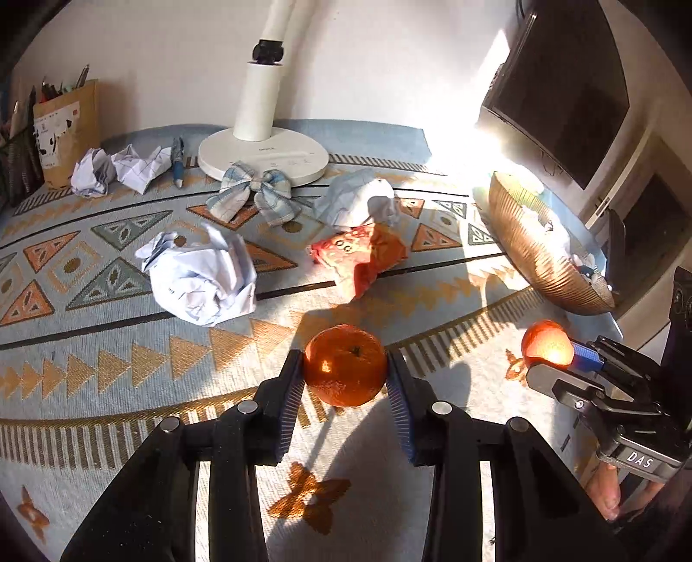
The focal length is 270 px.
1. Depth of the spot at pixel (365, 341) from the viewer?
11.3 cm.
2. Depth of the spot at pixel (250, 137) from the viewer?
26.9 cm.
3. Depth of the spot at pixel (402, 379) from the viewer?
9.4 cm.
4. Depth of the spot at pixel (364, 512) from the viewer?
10.3 cm.
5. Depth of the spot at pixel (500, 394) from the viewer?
17.4 cm.
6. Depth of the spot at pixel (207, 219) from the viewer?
19.8 cm.
